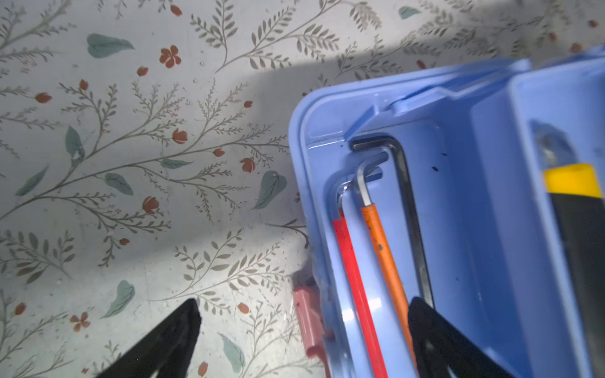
Pixel (107,79) — depth (cm)? Return JSON.
Answer:
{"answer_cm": 16.2}
Pixel (444,265) — depth (cm)? Return JSON.
Answer:
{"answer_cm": 18.8}
Pixel (263,67) — depth (cm)? Return JSON.
Answer:
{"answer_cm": 17.9}
